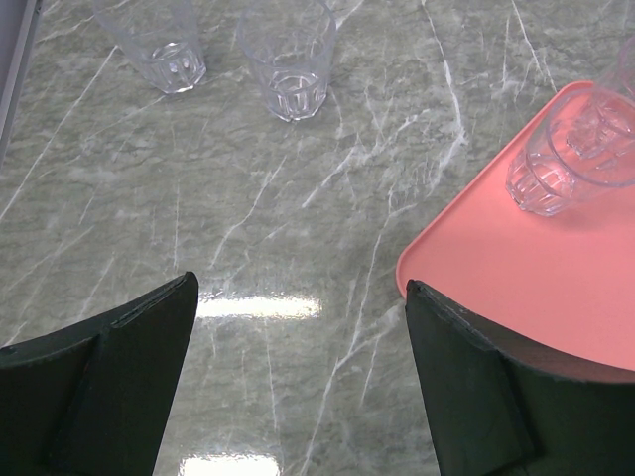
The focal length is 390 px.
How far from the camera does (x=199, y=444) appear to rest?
317 mm

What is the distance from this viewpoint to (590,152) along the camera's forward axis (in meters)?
0.368

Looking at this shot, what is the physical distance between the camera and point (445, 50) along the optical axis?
42.3 centimetres

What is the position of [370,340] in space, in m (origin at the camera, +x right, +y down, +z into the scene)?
(0.047, 0.087, 0.338)

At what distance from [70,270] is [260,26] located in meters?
0.323

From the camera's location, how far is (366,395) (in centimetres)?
32.6

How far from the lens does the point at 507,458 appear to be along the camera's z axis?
2.81 inches

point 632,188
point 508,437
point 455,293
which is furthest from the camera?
point 632,188

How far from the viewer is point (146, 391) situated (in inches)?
4.23

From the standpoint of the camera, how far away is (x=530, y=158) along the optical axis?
33.8 cm

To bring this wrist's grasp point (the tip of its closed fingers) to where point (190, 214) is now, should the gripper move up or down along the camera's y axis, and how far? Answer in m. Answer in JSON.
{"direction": "up", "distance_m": 0.043}

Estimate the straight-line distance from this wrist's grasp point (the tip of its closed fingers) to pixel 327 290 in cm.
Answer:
20.4

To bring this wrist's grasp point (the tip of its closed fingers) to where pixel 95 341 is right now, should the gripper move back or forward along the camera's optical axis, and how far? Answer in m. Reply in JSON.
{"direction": "back", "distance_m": 0.065}

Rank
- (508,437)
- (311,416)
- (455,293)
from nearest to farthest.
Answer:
1. (508,437)
2. (311,416)
3. (455,293)

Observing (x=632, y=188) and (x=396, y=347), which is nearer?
(x=396, y=347)

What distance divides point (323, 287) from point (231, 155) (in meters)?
0.163

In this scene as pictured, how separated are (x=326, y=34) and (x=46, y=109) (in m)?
0.309

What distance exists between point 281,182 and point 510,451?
13.12 inches

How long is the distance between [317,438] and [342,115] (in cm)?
30.6

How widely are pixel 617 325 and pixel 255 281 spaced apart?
321 mm

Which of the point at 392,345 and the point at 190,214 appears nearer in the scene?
the point at 392,345

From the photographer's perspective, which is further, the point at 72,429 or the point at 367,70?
the point at 367,70

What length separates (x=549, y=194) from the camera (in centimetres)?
33.2

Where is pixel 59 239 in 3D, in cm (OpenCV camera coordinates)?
(-24.7, -0.1, 37.0)

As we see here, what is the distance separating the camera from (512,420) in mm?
68

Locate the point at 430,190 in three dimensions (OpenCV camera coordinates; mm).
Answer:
(111, -48, 376)

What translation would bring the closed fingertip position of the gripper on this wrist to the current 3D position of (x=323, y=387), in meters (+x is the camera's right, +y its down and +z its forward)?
(0.013, 0.107, 0.179)
